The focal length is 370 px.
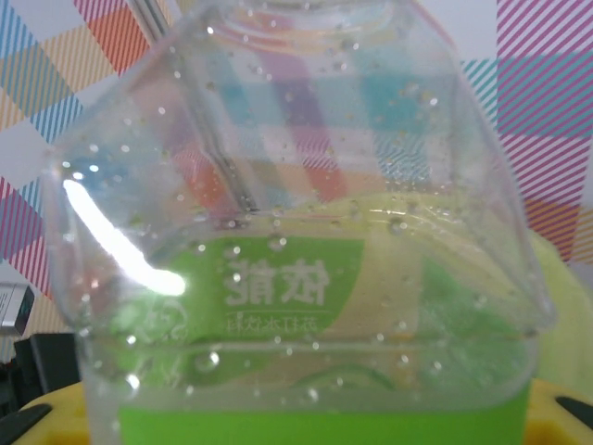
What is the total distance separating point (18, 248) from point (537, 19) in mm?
799

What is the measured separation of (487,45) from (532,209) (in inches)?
8.29

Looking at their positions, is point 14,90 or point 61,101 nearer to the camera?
point 14,90

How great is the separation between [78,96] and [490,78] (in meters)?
0.65

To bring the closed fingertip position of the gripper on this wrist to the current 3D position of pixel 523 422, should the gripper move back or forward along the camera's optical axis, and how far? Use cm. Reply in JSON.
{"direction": "back", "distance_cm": 3.7}

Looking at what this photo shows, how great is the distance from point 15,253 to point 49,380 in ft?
1.56

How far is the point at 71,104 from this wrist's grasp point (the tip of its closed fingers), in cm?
71.9

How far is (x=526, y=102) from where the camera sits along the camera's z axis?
1.244 feet

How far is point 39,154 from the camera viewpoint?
0.62m

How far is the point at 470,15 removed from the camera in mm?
362

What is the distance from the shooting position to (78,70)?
2.092 ft

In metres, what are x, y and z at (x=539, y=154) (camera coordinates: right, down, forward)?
(0.278, -0.078, 0.405)

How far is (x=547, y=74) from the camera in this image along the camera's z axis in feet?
1.16

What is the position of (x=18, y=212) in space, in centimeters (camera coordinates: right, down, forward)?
(-47.0, -1.9, 62.0)

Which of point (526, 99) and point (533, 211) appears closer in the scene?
point (526, 99)

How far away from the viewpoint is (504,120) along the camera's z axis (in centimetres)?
40.7

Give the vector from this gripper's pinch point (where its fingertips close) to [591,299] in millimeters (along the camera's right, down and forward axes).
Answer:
(161, 6, 103)

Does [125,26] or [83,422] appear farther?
[125,26]

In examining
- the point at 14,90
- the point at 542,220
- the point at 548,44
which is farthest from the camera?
the point at 14,90

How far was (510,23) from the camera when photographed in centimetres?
34.5

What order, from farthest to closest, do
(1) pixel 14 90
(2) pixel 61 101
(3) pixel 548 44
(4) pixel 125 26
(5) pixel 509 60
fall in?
1. (4) pixel 125 26
2. (2) pixel 61 101
3. (1) pixel 14 90
4. (5) pixel 509 60
5. (3) pixel 548 44

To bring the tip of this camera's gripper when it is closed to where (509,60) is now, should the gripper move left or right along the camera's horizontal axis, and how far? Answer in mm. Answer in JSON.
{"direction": "right", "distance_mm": 218}

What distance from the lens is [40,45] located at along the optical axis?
1.946 feet

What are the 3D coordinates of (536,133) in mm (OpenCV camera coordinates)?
(266, -98, 393)

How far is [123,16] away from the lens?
2.194 feet

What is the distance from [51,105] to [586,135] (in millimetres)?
764

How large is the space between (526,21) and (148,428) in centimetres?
42.9
